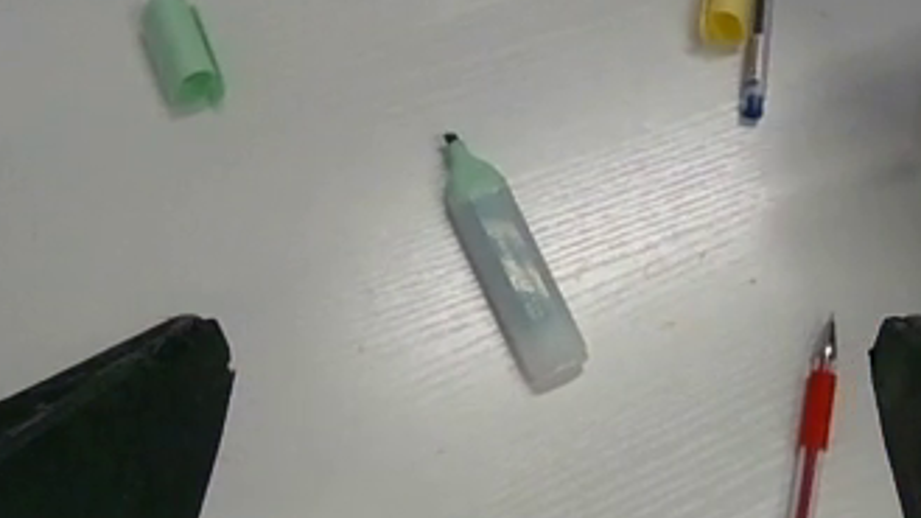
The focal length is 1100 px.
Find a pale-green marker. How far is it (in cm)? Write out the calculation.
Pixel: (499, 242)
Opposite edges: (446, 135), (565, 383)
Apparent size = √((565 - 446)² + (383 - 135)²) = 275 px
Real size ≈ 10.5 cm
Distance from the camera = focal length × real size / apparent size = 1100 × 10.5 / 275 = 42.0 cm
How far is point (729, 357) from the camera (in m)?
0.418
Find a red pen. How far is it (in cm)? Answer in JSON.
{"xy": [821, 385], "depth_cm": 41.1}
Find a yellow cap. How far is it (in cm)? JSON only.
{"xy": [729, 4], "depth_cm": 45.6}
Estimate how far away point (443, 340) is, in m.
0.402
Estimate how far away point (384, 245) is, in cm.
41.2
